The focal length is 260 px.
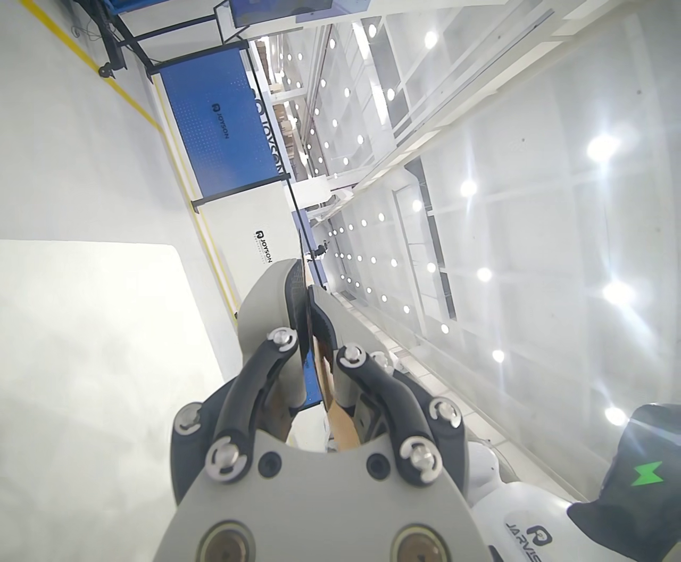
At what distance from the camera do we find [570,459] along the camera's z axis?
382.3 cm

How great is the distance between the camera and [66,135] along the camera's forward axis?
116.2 cm

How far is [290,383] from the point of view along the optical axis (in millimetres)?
93

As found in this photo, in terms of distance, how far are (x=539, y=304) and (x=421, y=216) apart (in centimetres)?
279.6

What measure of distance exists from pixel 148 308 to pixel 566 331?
4.982 metres

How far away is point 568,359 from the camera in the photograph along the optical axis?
3606 mm

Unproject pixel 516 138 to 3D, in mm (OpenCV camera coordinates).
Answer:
(2749, -2127, 3485)

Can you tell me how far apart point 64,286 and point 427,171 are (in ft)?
19.151

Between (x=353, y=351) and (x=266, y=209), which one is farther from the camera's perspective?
(x=266, y=209)

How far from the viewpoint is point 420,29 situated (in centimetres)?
375.0

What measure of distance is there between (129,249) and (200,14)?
301.1 centimetres

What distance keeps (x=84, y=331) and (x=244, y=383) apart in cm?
36.1

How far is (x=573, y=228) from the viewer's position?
3177 mm

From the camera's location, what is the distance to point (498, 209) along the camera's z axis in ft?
13.164

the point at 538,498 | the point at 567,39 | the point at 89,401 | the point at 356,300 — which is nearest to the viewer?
the point at 89,401

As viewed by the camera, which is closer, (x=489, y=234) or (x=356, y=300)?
(x=489, y=234)

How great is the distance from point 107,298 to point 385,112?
6.233 meters

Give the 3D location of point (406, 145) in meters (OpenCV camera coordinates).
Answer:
(1.529, -2.665, 4.737)

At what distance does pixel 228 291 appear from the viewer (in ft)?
10.223

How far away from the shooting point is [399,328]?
24.577 feet

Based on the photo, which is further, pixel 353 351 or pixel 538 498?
pixel 538 498

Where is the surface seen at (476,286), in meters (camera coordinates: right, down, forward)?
(2.898, 0.012, 4.802)

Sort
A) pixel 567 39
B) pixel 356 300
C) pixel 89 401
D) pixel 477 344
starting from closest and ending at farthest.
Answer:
1. pixel 89 401
2. pixel 567 39
3. pixel 477 344
4. pixel 356 300
